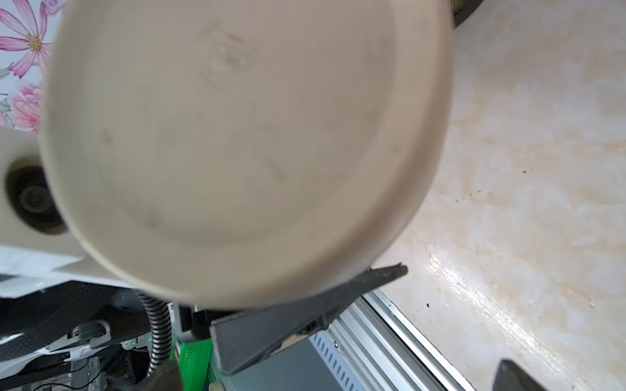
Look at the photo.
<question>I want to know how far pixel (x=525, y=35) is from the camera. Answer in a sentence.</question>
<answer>Measured from the camera, pixel (x=525, y=35) is 29.3 cm away.</answer>
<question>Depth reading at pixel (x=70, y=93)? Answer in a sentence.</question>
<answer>Pixel (x=70, y=93) is at a depth of 6.5 cm.</answer>
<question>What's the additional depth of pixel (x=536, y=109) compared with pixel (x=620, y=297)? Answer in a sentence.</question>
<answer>Relative to the camera, pixel (x=536, y=109) is deeper than pixel (x=620, y=297) by 4.9 cm.</answer>
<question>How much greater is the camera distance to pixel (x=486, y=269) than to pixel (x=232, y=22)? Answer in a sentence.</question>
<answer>Depth-wise, pixel (x=486, y=269) exceeds pixel (x=232, y=22) by 26.1 cm.</answer>
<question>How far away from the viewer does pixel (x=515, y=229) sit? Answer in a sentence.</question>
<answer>Looking through the camera, pixel (x=515, y=229) is about 29.8 cm away.</answer>
